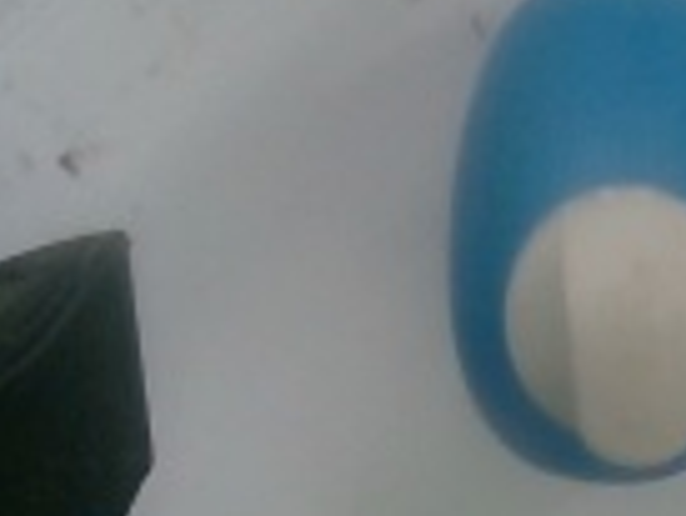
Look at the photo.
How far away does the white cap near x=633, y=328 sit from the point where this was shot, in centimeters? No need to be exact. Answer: 13 cm
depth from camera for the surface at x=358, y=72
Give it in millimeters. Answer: 328 mm
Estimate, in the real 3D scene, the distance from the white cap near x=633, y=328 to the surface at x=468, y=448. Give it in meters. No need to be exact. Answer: 0.22 m
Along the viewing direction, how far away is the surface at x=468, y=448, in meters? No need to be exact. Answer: 0.34 m
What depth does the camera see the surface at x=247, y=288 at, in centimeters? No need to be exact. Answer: 35 cm
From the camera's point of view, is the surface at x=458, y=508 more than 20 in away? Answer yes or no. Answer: No
